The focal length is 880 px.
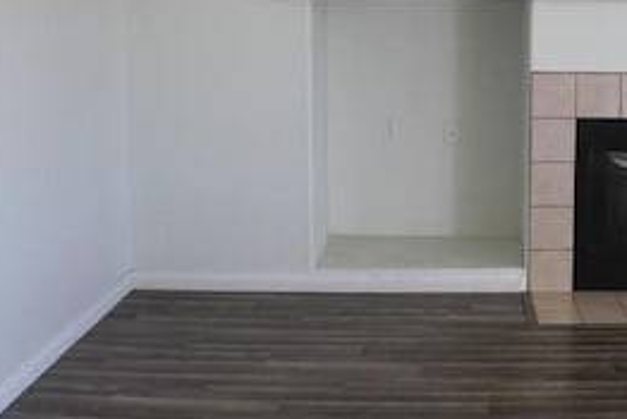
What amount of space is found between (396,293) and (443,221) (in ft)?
2.06

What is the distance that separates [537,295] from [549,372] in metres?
0.79

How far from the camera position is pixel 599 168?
3.86 metres

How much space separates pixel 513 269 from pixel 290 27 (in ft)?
4.88

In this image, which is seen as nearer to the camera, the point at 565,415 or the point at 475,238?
the point at 565,415

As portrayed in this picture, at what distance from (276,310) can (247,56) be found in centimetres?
112

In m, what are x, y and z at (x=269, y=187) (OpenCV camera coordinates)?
(-0.19, -0.10, 4.10)

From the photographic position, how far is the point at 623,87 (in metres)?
3.74

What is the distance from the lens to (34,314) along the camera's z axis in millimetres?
3402

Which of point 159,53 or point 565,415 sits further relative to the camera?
point 159,53

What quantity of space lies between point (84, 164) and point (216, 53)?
738 millimetres

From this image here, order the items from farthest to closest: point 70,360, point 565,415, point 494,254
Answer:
1. point 494,254
2. point 70,360
3. point 565,415

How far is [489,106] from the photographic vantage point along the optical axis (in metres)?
4.38

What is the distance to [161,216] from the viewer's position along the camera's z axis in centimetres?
422

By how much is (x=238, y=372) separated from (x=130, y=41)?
159cm

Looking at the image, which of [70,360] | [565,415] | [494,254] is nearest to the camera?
[565,415]

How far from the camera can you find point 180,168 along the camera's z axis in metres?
4.15

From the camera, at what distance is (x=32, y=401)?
3.26m

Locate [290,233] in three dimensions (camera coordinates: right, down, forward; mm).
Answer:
(-91, 102, 4132)

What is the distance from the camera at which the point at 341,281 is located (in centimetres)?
414

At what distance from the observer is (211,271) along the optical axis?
4.24 m

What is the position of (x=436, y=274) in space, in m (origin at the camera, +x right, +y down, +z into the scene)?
(0.57, 0.30, 4.07)

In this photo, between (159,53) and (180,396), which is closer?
(180,396)
